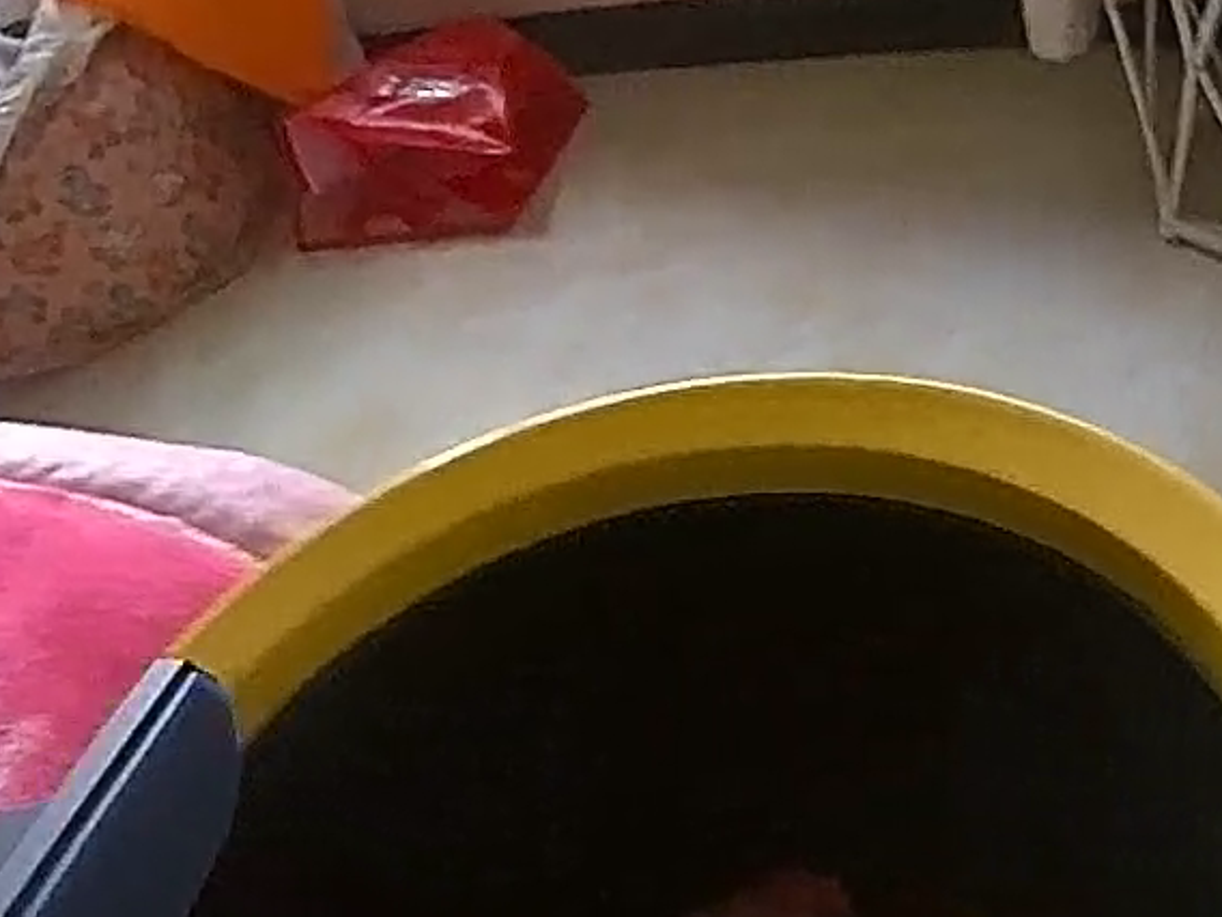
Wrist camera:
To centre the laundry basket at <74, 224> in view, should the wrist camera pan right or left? left
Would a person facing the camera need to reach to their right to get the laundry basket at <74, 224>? yes
